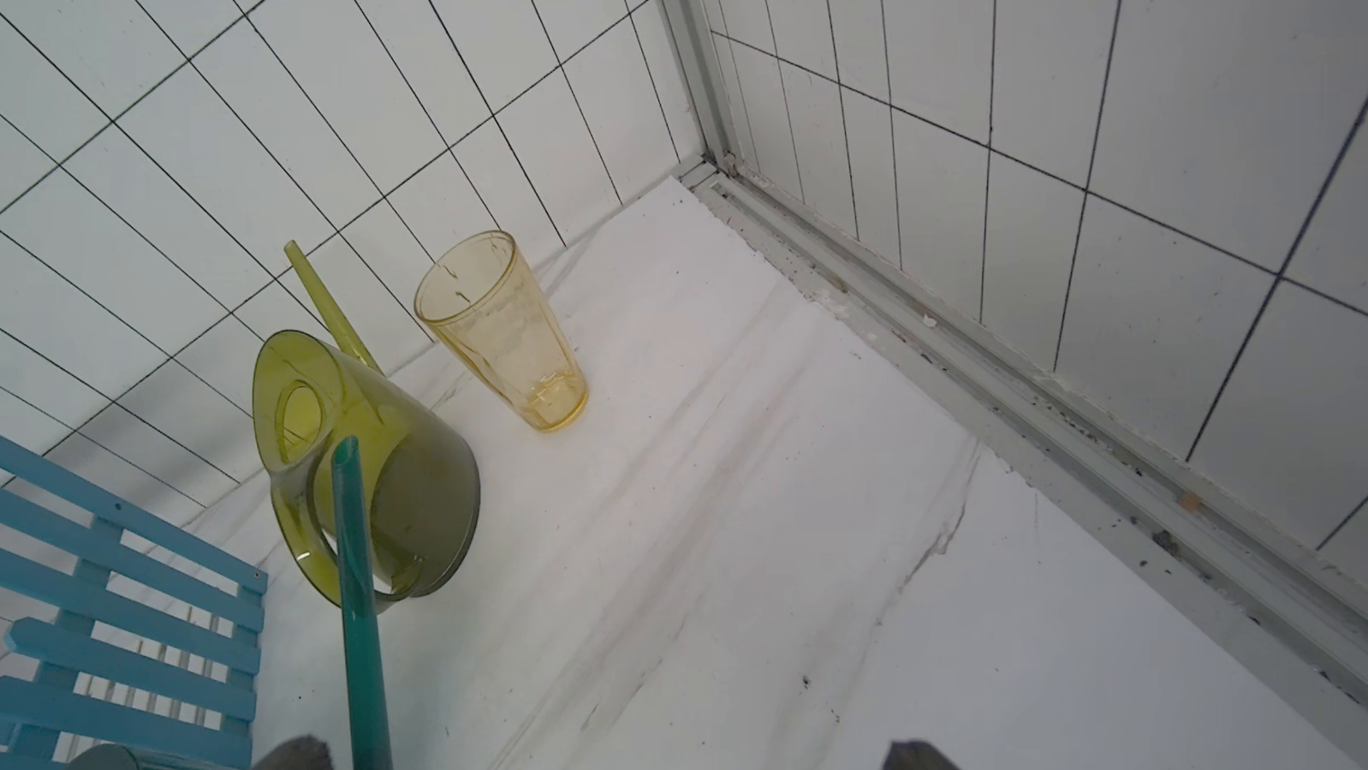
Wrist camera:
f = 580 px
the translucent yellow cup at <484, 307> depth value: 36.8 cm.
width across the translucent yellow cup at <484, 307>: 7.0 cm.
